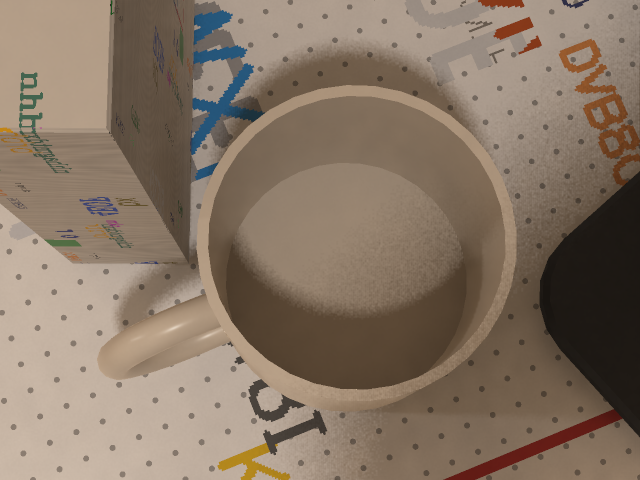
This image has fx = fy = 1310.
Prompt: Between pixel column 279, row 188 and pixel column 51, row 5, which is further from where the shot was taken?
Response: Pixel column 279, row 188

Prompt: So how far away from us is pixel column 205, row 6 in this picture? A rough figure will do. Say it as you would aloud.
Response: Seventeen inches

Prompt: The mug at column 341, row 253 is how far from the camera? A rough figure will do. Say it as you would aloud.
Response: Seventeen inches

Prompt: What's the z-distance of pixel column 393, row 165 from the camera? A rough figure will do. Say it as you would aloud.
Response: Seventeen inches

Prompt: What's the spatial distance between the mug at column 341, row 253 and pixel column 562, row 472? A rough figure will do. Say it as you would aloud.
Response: Four inches

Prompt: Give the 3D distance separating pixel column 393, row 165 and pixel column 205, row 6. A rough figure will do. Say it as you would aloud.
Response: Three inches

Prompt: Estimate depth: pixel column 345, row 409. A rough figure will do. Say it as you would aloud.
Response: Sixteen inches

